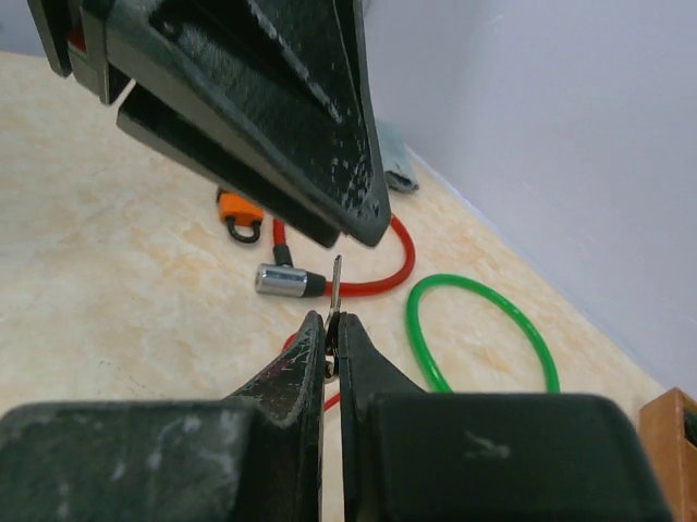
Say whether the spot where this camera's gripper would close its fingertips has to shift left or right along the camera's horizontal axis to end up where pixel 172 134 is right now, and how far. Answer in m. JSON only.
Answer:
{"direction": "left", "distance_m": 0.049}

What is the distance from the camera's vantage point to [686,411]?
444 millimetres

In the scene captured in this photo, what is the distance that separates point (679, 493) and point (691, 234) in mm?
314

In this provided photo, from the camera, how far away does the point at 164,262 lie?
350 mm

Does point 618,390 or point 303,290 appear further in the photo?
point 618,390

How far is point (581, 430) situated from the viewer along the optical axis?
0.108ft

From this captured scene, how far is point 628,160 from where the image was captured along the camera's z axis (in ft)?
1.774

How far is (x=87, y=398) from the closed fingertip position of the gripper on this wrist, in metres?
0.192

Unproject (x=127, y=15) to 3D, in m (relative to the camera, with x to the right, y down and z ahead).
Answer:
(-0.039, -0.044, 0.074)

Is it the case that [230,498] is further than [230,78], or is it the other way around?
[230,78]

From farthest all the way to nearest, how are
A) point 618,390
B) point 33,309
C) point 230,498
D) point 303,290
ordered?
point 618,390, point 303,290, point 33,309, point 230,498

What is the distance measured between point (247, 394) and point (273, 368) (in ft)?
0.049

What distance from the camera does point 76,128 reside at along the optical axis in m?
0.426

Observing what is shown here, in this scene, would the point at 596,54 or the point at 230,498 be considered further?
the point at 596,54

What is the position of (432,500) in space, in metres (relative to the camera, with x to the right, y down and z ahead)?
(0.006, 0.017, 0.030)

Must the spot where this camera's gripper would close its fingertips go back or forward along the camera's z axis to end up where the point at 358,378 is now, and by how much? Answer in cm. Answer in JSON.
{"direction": "back", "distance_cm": 6.2}

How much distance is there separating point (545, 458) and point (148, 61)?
3.45 inches

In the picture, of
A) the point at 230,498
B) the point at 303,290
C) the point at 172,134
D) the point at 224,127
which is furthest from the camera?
the point at 303,290

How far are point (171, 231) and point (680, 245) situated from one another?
58.5cm

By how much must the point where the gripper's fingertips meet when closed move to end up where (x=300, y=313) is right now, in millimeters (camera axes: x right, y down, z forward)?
(-38, 23, 224)

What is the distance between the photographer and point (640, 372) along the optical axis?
560 mm

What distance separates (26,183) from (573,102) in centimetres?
63.2

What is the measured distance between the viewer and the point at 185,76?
8.1 cm

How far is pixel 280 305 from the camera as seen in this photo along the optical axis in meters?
0.371

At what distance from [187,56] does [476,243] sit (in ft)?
1.920

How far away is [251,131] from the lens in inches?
3.75

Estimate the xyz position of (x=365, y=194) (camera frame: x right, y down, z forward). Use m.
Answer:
(0.005, -0.020, 0.122)
